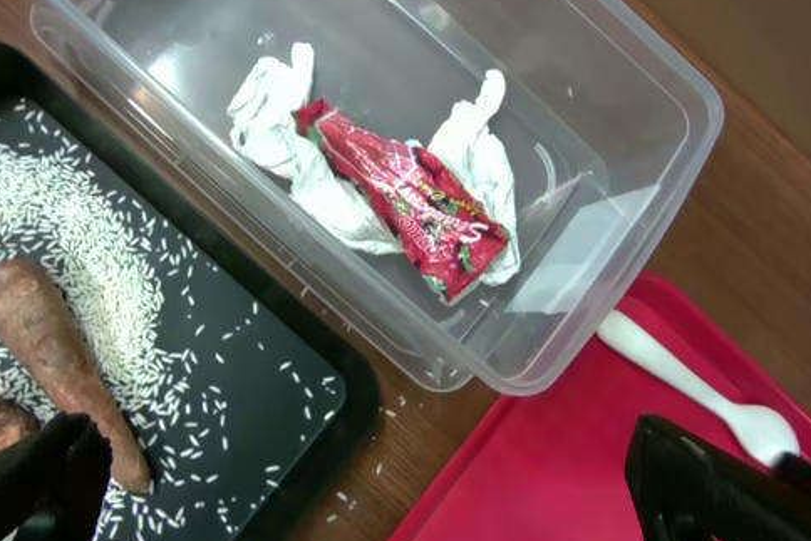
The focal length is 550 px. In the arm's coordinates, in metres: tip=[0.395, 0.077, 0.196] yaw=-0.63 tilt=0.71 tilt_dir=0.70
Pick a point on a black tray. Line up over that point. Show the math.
Black tray: pixel (302, 386)
Going straight down, the gripper lands at: (287, 402)
Offset right in the image ≈ 0.008 m
Offset up in the image ≈ 0.008 m
Image right, in the arm's axes = (cos(yaw), sin(yaw)) = (cos(-0.63), sin(-0.63)) = (0.808, -0.589)
Image up, in the arm's axes = (-sin(yaw), cos(yaw)) = (0.589, 0.808)
Move = offset right × image right + offset up × image up = 0.008 × (0.808, -0.589) + 0.008 × (0.589, 0.808) = (0.011, 0.002) m
New position = tip + move = (0.395, 0.077) + (0.011, 0.002) = (0.406, 0.079) m
Length of the move = √(0.011² + 0.002²) = 0.011 m
Lined up to begin with (within 0.02 m)? 0.011 < 0.02, so yes
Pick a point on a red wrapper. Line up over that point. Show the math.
Red wrapper: pixel (409, 200)
Going straight down, the gripper lands at: (287, 402)
Offset right in the image ≈ 0.060 m
Offset up in the image ≈ 0.108 m
Image right, in the arm's axes = (cos(yaw), sin(yaw)) = (cos(-0.63), sin(-0.63)) = (0.808, -0.589)
Image up, in the arm's axes = (-sin(yaw), cos(yaw)) = (0.589, 0.808)
Move = offset right × image right + offset up × image up = 0.060 × (0.808, -0.589) + 0.108 × (0.589, 0.808) = (0.112, 0.052) m
New position = tip + move = (0.395, 0.077) + (0.112, 0.052) = (0.507, 0.129) m
Length of the move = √(0.112² + 0.052²) = 0.123 m
Lined up to begin with (within 0.02 m)? 0.123 ≥ 0.02, so no
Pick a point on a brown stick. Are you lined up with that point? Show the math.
Brown stick: pixel (51, 350)
Going straight down, the gripper lands at: (287, 402)
Offset right in the image ≈ -0.111 m
Offset up in the image ≈ 0.023 m
Image right, in the arm's axes = (cos(yaw), sin(yaw)) = (cos(-0.63), sin(-0.63)) = (0.808, -0.589)
Image up, in the arm's axes = (-sin(yaw), cos(yaw)) = (0.589, 0.808)
Move = offset right × image right + offset up × image up = -0.111 × (0.808, -0.589) + 0.023 × (0.589, 0.808) = (-0.076, 0.084) m
New position = tip + move = (0.395, 0.077) + (-0.076, 0.084) = (0.319, 0.161) m
Length of the move = √((-0.076)² + 0.084²) = 0.113 m
Lined up (within 0.02 m)? 0.113 ≥ 0.02, so no
